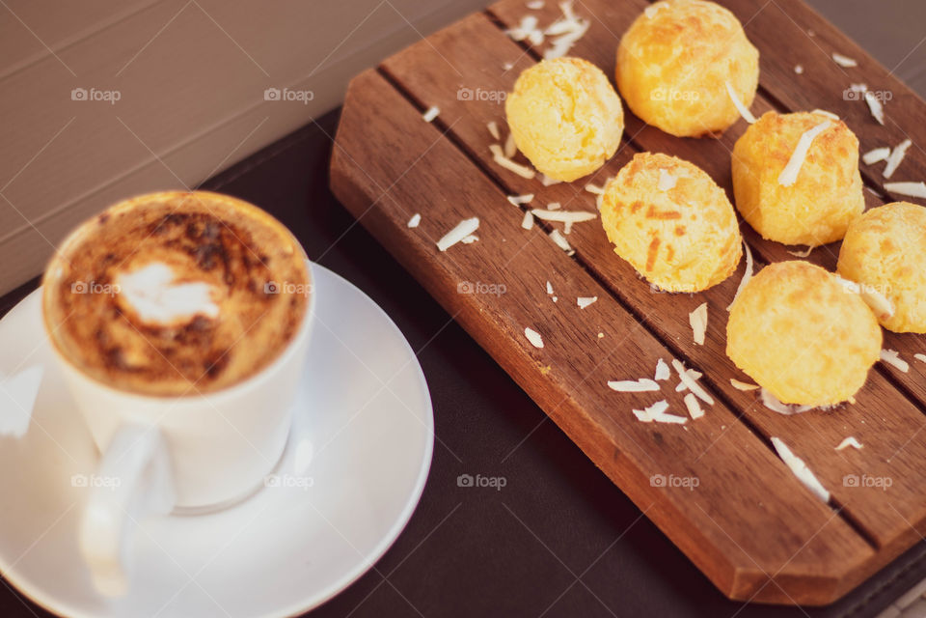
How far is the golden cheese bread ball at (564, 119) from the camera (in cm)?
55.1
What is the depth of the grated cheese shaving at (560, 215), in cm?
55.4
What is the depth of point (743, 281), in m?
0.548
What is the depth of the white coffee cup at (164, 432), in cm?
45.2
